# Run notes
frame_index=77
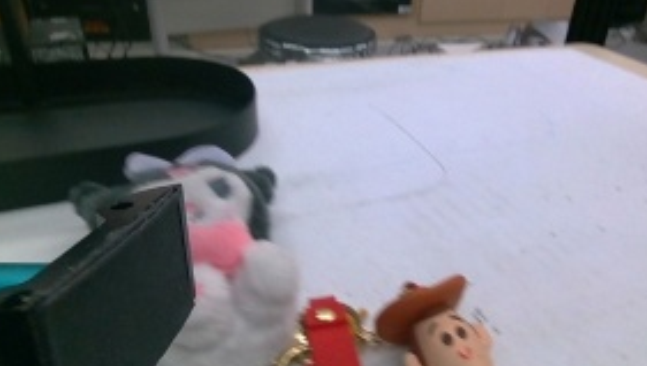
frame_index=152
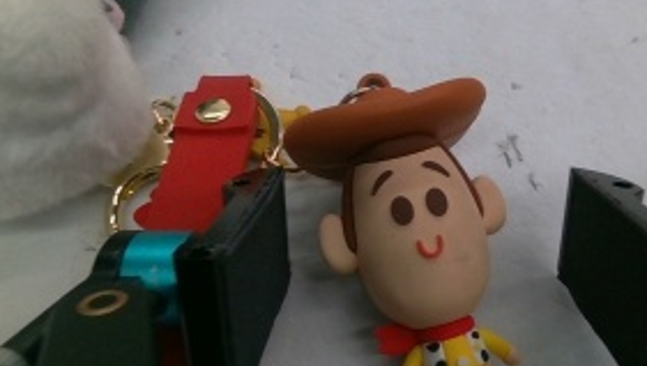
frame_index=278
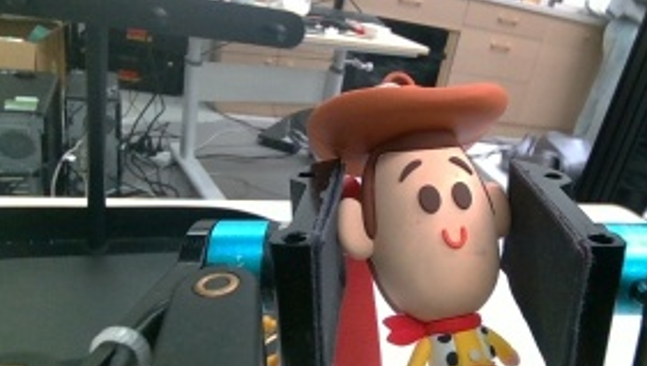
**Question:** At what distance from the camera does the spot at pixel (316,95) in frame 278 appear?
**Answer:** ~212.7 centimeters

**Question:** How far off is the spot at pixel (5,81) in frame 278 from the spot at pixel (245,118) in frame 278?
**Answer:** ~122.4 centimeters

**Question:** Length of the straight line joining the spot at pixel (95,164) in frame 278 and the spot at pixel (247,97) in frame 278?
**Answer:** ~166.6 centimeters

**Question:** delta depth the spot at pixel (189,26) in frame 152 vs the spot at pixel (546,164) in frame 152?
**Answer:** ~2.8 centimeters

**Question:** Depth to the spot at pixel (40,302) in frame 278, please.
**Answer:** ~33.8 centimeters

